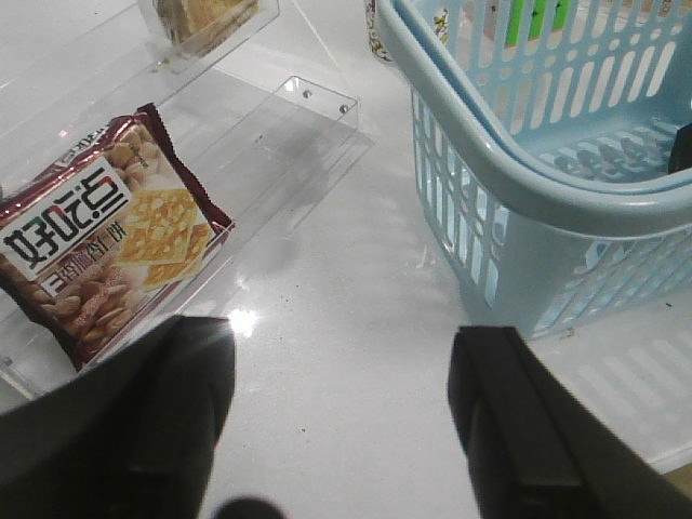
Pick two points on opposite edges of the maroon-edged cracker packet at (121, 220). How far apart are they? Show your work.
True size: about 13.7 cm
Edge pixels: (17, 303), (188, 168)
Size in pixels = sqrt((188 - 17)^2 + (303 - 168)^2) = 218 px
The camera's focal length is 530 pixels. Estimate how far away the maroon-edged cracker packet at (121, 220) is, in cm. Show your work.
Distance = focal length * true size / size in pixels = 530 * 13.7 / 218 = 33.3 cm
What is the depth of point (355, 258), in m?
0.42
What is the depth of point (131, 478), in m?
0.07
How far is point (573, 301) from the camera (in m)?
0.32
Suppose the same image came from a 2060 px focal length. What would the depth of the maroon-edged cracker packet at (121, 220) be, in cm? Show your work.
Distance = focal length * true size / size in pixels = 2060 * 13.7 / 218 = 129.5 cm
